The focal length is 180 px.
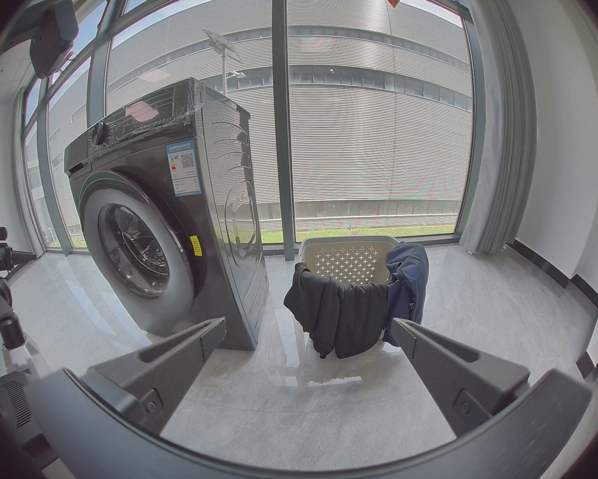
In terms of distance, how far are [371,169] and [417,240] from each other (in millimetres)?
679

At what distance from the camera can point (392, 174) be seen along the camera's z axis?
3.558ft

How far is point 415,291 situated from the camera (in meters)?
0.42

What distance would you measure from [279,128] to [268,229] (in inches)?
26.05

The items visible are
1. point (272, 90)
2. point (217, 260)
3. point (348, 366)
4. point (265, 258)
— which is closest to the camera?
point (217, 260)

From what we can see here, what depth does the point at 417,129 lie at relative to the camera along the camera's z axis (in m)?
0.93

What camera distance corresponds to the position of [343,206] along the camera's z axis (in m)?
1.20

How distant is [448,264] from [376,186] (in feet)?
2.46

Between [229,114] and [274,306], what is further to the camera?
[274,306]

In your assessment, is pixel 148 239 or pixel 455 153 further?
pixel 455 153

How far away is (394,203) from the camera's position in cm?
118.6

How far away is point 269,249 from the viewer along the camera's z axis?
4.070 ft

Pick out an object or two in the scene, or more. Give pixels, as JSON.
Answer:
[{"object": "tall window", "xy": [379, 105]}]

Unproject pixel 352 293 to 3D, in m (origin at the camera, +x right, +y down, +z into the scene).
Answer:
(0.147, 0.149, 0.468)

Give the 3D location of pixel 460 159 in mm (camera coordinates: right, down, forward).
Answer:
(1269, -614, 1007)

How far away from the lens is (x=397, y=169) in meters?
1.07

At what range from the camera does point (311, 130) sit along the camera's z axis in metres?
0.96
